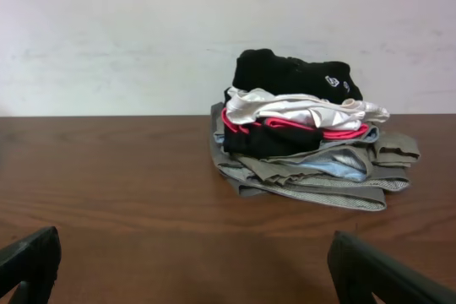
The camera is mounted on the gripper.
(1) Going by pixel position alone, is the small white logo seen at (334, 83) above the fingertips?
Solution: Yes.
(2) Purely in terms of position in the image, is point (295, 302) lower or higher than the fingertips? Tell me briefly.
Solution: Point (295, 302) is lower in the image.
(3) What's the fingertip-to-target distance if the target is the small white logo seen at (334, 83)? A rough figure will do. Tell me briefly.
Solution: About 425 mm straight-line.
